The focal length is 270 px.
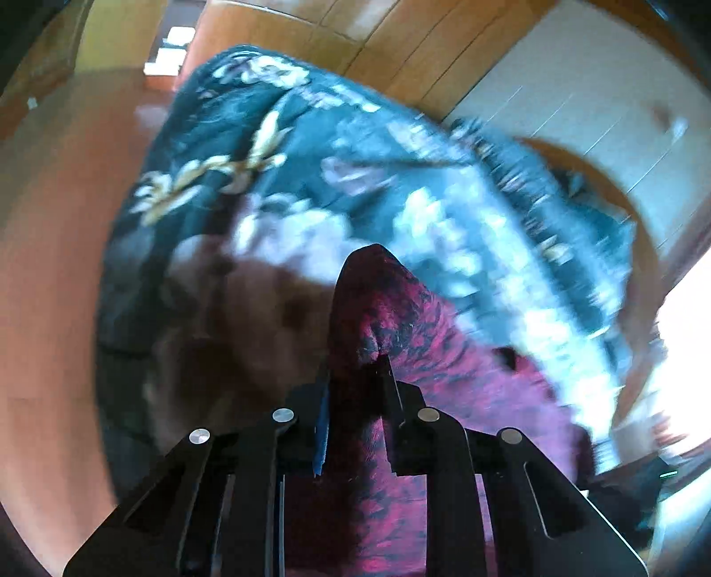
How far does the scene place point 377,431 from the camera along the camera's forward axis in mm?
102

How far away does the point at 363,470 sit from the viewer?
0.094 metres

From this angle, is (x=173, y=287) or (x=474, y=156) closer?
(x=173, y=287)

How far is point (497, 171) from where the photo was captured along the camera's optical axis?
958 millimetres

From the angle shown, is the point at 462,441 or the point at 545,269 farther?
the point at 545,269

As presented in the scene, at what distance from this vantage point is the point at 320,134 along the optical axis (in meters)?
0.343

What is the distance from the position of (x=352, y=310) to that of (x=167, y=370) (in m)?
0.115

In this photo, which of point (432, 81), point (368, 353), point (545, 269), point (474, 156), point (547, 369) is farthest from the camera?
point (432, 81)

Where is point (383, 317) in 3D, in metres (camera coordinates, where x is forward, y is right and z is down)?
(0.124, 0.012, 0.010)

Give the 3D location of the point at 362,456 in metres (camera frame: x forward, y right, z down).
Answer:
(0.096, 0.003, 0.064)

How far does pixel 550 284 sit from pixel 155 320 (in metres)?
0.999

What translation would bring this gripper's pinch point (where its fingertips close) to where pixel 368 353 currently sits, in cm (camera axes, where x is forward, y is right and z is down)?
(-1.6, 0.6, -1.1)

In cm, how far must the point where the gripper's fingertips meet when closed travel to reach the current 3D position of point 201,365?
9.2

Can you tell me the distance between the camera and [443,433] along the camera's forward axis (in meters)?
0.069

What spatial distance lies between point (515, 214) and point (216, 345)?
110.5 cm

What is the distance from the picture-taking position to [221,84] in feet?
1.067

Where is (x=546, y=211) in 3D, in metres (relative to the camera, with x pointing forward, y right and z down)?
(0.834, 0.734, -0.330)

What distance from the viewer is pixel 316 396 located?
88 mm

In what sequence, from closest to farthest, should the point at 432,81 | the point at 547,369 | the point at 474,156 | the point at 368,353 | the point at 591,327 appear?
the point at 368,353 → the point at 547,369 → the point at 591,327 → the point at 474,156 → the point at 432,81

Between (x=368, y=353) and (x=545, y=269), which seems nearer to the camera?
(x=368, y=353)

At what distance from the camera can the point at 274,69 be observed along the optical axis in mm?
419

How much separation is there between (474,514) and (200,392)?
0.147 metres

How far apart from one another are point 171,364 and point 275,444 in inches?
4.35

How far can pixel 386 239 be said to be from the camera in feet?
1.000

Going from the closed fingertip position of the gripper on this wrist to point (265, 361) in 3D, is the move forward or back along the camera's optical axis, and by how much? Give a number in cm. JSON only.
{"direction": "forward", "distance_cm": 3.5}

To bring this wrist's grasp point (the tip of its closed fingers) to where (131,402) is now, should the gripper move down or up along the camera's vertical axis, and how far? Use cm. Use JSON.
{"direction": "down", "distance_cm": 2.8}

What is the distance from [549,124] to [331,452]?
2.262 m
